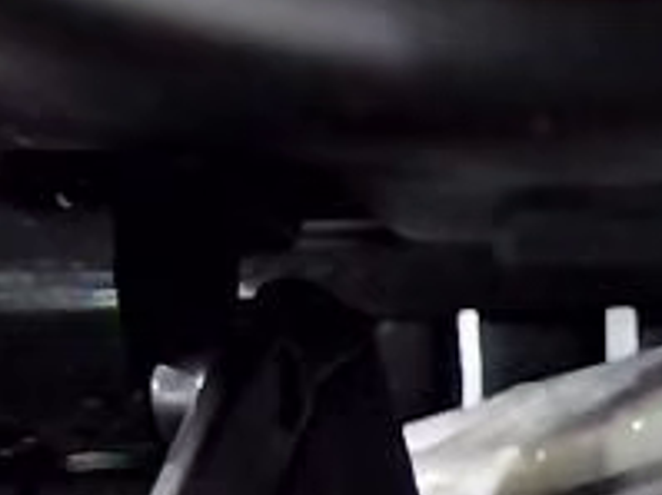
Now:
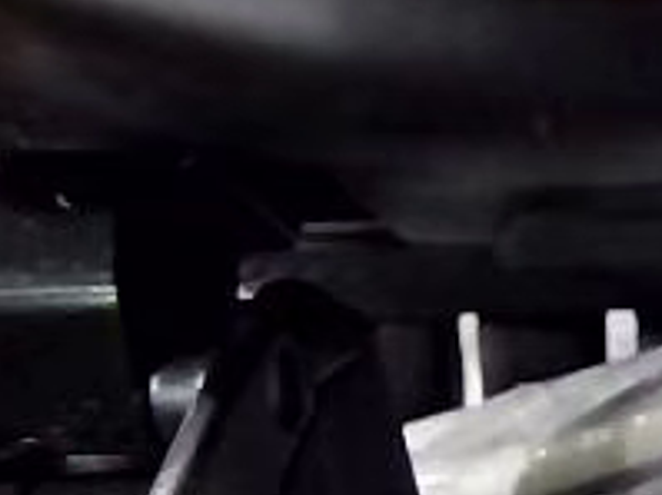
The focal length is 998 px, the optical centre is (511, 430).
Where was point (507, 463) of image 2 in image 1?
moved
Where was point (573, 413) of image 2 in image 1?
moved
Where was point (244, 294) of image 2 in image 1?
on the gripper
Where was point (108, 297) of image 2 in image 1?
on the gripper
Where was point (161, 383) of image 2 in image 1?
on the gripper
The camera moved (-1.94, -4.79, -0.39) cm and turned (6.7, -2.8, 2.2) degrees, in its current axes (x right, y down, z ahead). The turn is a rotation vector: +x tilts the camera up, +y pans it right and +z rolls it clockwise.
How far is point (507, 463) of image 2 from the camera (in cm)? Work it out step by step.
Same point in image 1: it moved, so can't triangulate
Estimated depth ~ 9.5 cm
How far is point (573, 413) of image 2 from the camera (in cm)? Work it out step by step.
Same point in image 1: it moved, so can't triangulate
Estimated depth ~ 9.3 cm
